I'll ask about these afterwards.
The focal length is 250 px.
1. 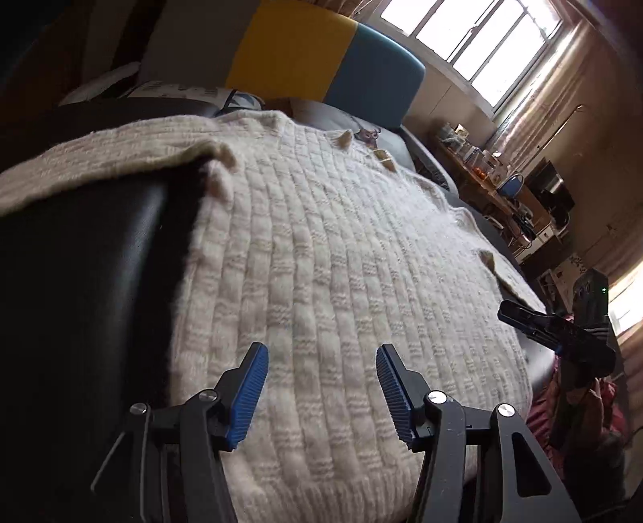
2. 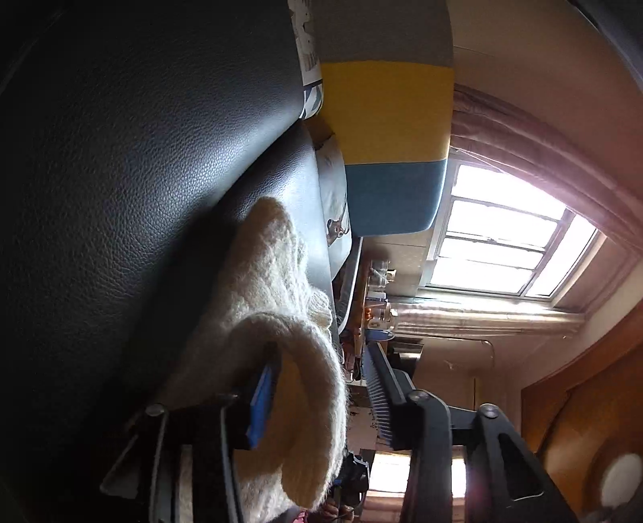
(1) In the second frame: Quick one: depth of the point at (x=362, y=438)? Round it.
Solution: about 258 cm
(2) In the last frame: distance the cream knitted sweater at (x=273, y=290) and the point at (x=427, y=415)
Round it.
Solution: about 12 cm
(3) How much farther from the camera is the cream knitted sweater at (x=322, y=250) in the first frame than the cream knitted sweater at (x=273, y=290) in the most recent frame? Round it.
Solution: 5 cm
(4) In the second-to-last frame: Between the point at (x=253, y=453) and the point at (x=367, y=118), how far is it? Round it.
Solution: about 110 cm
